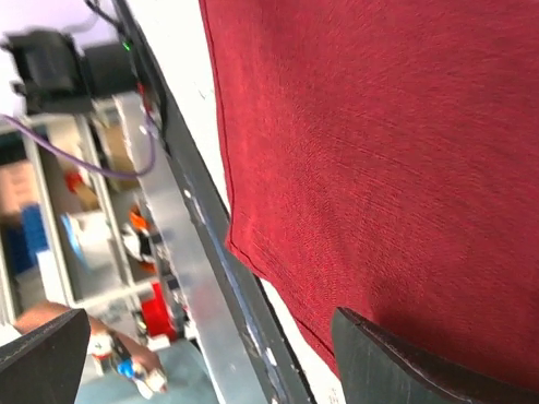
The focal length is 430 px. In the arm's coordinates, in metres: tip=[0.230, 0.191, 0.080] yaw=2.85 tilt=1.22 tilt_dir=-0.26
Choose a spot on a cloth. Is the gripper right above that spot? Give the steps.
Cloth: at (395, 131)
Going straight down, the gripper lands at: (369, 265)
Error right in the image ≈ -0.010 m (measured in the arm's xy plane; from this camera angle, the point appears right of the landing spot)
Error up in the image ≈ 0.053 m
Image right, in the arm's axes = (cos(yaw), sin(yaw)) = (cos(2.85), sin(2.85)) = (-0.958, 0.287)
Image up, in the arm's axes = (-sin(yaw), cos(yaw)) = (-0.287, -0.958)
Move = error right × image right + error up × image up = -0.010 × (-0.958, 0.287) + 0.053 × (-0.287, -0.958) = (-0.006, -0.054) m
Target = tip + move = (0.230, 0.191) + (-0.006, -0.054) = (0.224, 0.137) m
Length of the move = √((-0.006)² + (-0.054)²) = 0.054 m
Lined up (within 0.02 m)? 0.054 ≥ 0.02, so no
